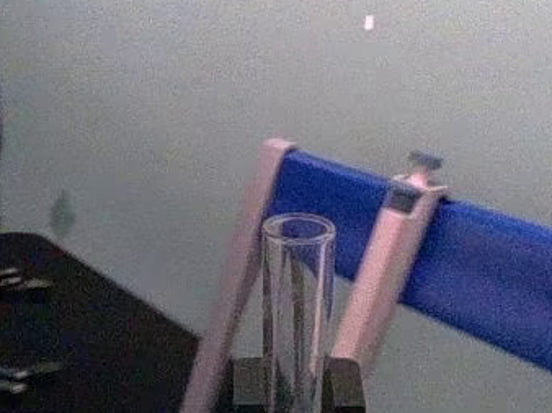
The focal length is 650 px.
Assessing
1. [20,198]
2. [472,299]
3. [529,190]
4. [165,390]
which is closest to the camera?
[472,299]

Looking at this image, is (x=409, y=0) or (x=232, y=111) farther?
(x=232, y=111)

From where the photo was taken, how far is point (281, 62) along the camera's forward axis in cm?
58.3

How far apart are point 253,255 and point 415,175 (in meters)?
0.149

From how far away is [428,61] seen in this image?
18.97 inches

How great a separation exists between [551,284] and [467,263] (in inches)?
1.81

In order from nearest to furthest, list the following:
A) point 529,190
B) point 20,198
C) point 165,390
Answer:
point 529,190, point 165,390, point 20,198

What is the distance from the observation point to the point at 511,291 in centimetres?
34.1

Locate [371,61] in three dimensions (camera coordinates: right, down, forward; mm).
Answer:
(77, -118, 516)

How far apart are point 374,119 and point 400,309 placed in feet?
0.518

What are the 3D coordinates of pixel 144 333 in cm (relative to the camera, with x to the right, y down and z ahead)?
(-14.6, 14.1, 72.0)

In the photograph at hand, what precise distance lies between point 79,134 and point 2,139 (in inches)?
9.16

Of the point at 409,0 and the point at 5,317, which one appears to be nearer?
the point at 409,0

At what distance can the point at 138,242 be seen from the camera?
2.595 feet

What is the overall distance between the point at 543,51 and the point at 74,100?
23.89 inches

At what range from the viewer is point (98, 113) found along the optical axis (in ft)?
2.632

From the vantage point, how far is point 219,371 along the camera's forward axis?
472 millimetres

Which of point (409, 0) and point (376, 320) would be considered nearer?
point (376, 320)

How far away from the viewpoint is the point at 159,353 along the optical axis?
2.243ft

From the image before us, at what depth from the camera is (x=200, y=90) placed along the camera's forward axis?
0.667 meters

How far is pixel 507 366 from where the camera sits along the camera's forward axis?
0.481 metres

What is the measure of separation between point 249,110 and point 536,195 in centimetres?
28.5

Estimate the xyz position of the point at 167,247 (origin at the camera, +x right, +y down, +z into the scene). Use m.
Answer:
(-0.126, 0.047, 0.750)
